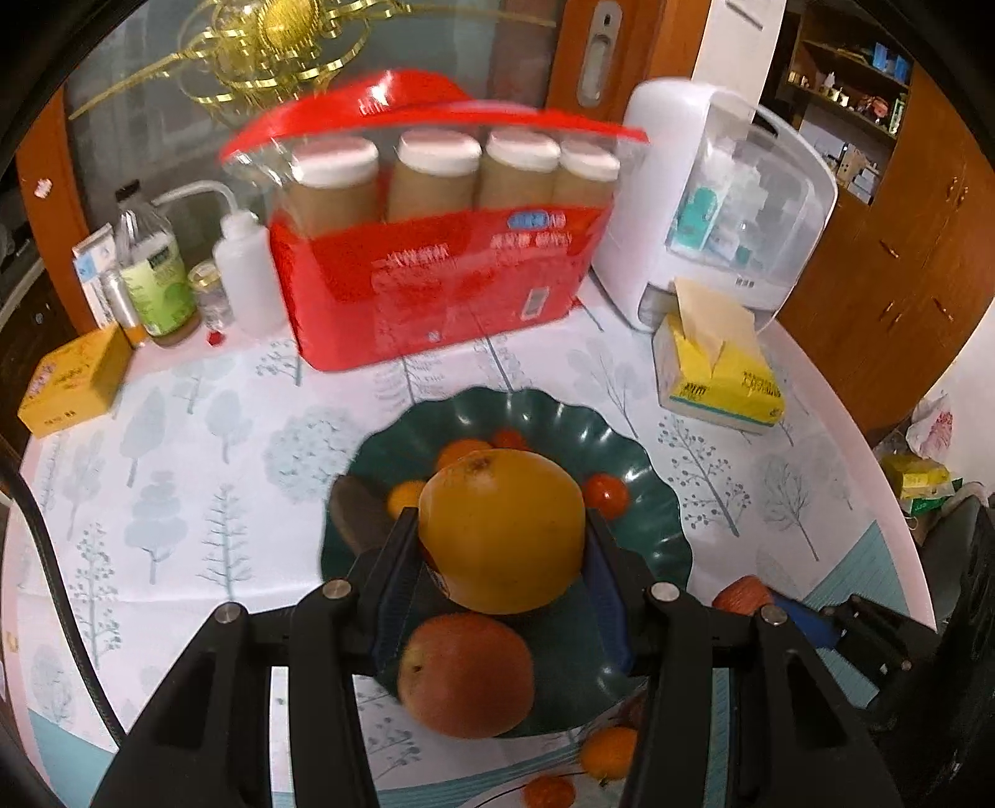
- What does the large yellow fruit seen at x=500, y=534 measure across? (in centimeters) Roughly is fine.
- Approx. 5 centimetres.
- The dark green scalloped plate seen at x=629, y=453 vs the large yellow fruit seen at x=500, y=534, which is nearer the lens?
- The large yellow fruit.
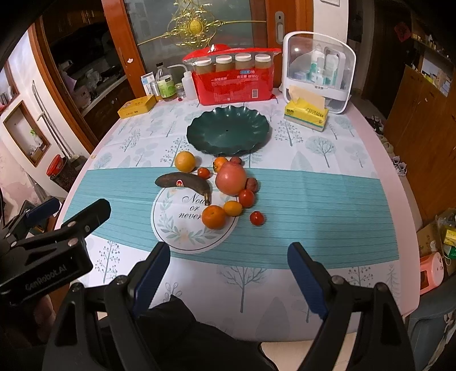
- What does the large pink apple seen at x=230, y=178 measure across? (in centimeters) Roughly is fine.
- Approx. 6 centimetres.
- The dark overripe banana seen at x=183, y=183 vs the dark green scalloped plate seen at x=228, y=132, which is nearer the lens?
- The dark overripe banana.
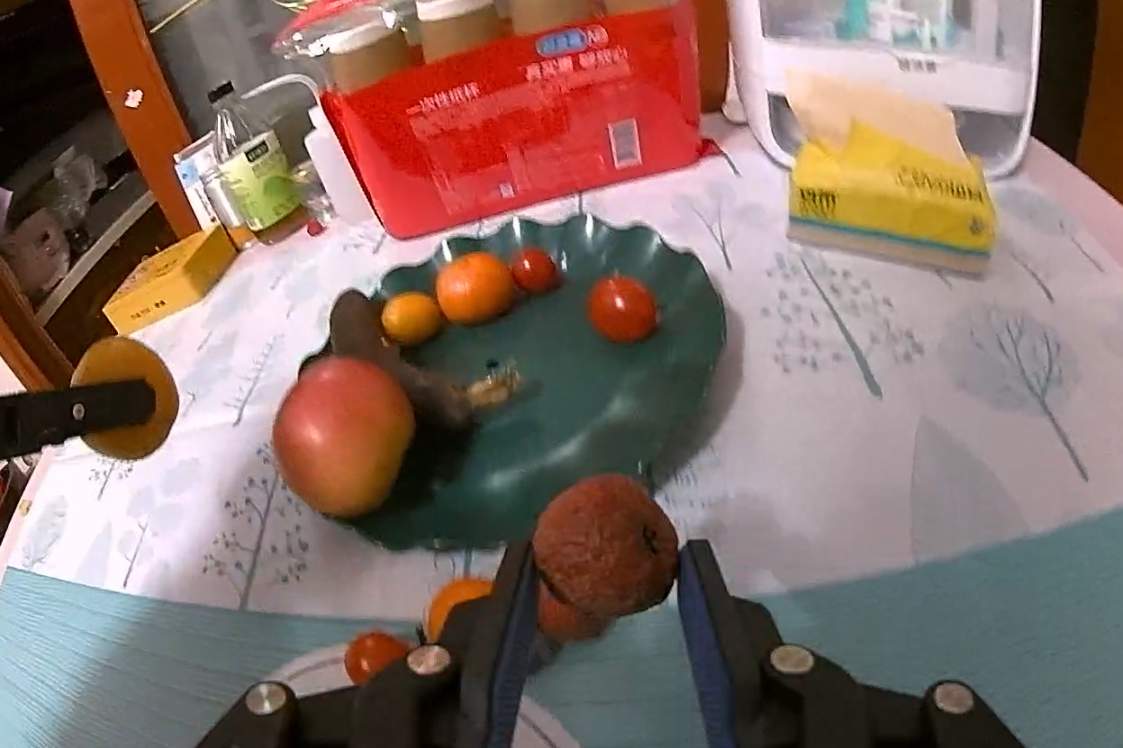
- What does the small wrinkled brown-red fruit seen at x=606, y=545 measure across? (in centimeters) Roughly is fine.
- Approx. 3 centimetres.
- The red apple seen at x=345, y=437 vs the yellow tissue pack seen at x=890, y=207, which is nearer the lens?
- The red apple.
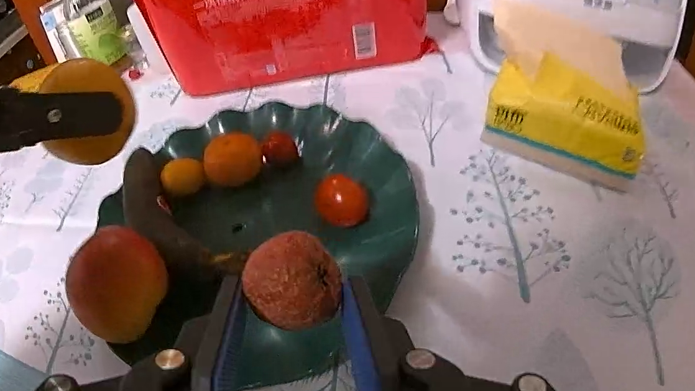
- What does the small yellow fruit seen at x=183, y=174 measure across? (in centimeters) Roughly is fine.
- Approx. 4 centimetres.
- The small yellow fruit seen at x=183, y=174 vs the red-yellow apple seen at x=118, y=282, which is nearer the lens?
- The red-yellow apple.
